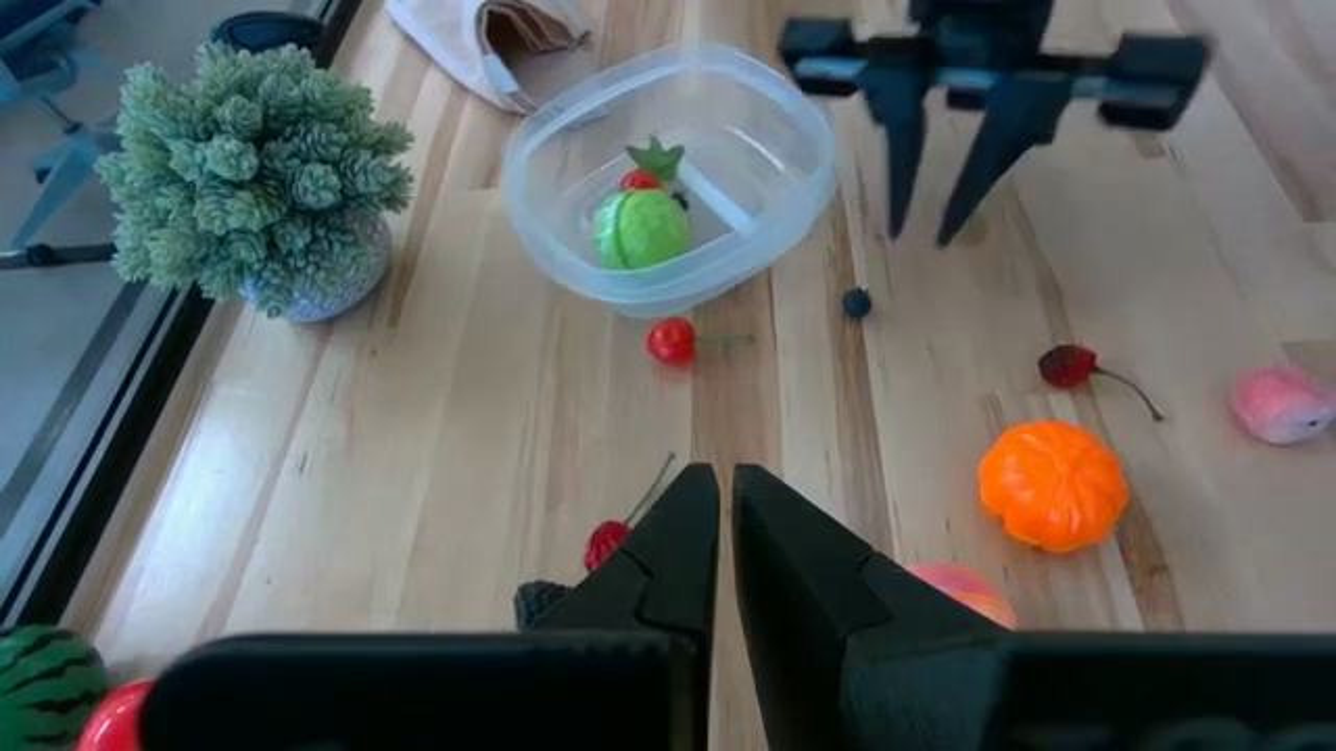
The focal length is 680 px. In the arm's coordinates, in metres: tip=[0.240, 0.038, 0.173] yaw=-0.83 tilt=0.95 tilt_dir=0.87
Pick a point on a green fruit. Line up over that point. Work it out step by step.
Green fruit: at (633, 226)
Where the gripper would land: (788, 696)
Gap right in the image ≈ -0.057 m
Gap up in the image ≈ 0.222 m
Image right, in the arm's axes = (cos(yaw), sin(yaw)) = (cos(-0.83), sin(-0.83)) = (0.675, -0.738)
Image up, in the arm's axes = (-sin(yaw), cos(yaw)) = (0.738, 0.675)
Move = gap right × image right + gap up × image up = -0.057 × (0.675, -0.738) + 0.222 × (0.738, 0.675) = (0.125, 0.192) m
Goal = tip + move = (0.240, 0.038) + (0.125, 0.192) = (0.365, 0.230) m
Distance to move = √(0.125² + 0.192²) = 0.229 m
Lined up before the move (within 0.02 m)? 0.229 ≥ 0.02, so no
